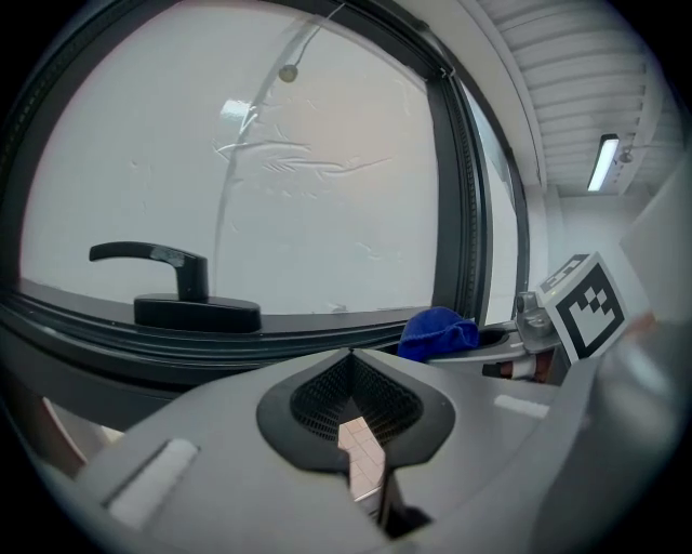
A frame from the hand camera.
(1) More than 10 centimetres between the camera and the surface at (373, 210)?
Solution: yes
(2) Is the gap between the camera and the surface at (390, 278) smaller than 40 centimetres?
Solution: yes
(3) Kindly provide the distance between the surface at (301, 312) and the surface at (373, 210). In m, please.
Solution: Looks like 0.182 metres.
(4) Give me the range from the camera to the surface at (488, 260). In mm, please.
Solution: The camera is 286 millimetres from the surface at (488, 260).
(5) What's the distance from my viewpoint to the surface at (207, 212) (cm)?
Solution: I'd say 13.4 centimetres.
